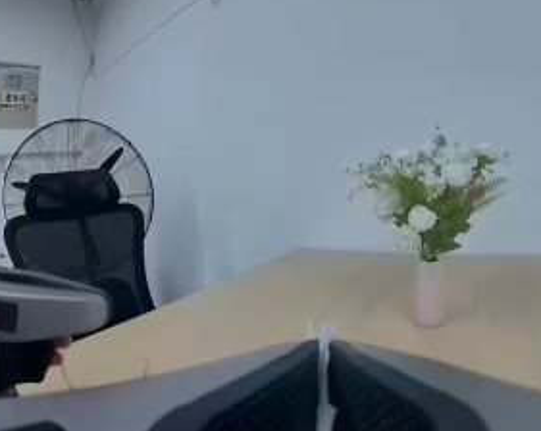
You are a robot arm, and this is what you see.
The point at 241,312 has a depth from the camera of 646 millimeters.
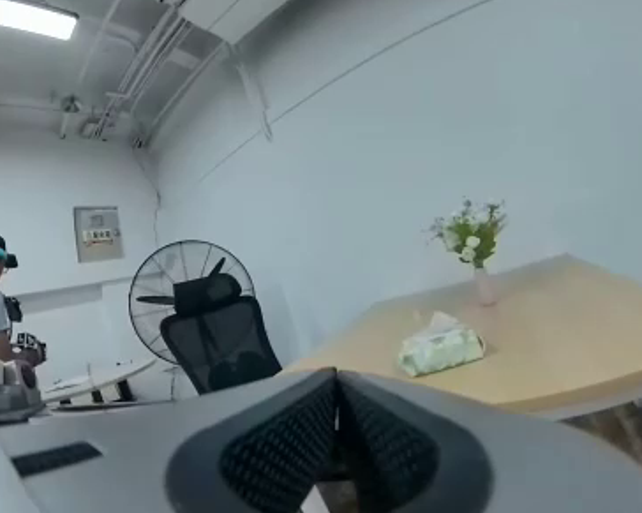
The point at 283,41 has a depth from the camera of 1638 millimeters.
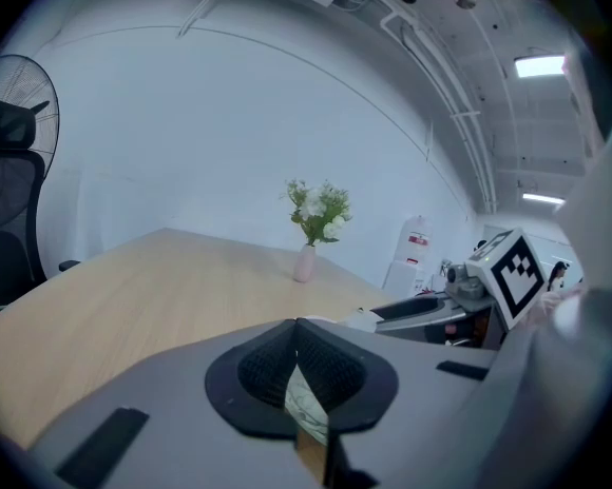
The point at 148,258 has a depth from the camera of 310 millimeters.
